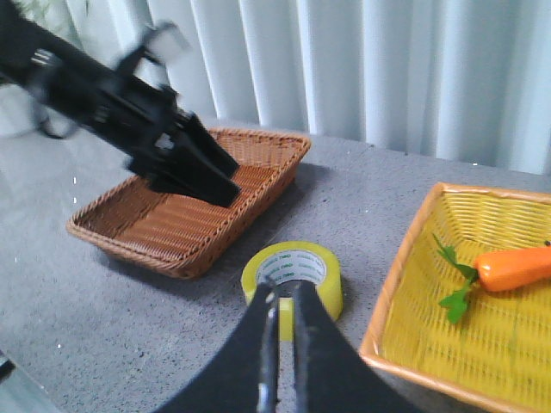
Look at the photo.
<question>What is the distance between the camera and the surface at (451, 180), in centimeters?</question>
<answer>approx. 65.3 cm</answer>
<question>Report the depth value at the surface at (90, 217). Measure in centimeters.</question>
<answer>approx. 62.2 cm</answer>
<question>Which object, the surface at (318, 49) or the surface at (170, 173), has more distance to the camera?</question>
<answer>the surface at (318, 49)</answer>
<question>From the surface at (483, 180), how far is the surface at (318, 49), in centimeters?</question>
<answer>approx. 37.3 cm</answer>
<question>camera to the surface at (138, 103) distance pls
Measure in centimeters.</question>
<answer>approx. 35.2 cm</answer>
